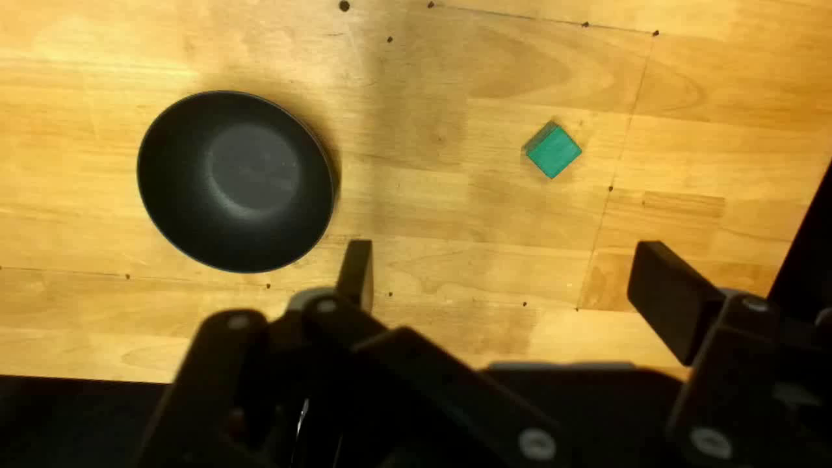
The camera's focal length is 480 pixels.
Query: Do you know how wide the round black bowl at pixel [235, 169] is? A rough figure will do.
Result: Approximately 18 centimetres
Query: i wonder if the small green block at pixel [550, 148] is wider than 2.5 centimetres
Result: Yes
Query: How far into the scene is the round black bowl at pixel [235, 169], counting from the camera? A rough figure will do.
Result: Approximately 48 centimetres
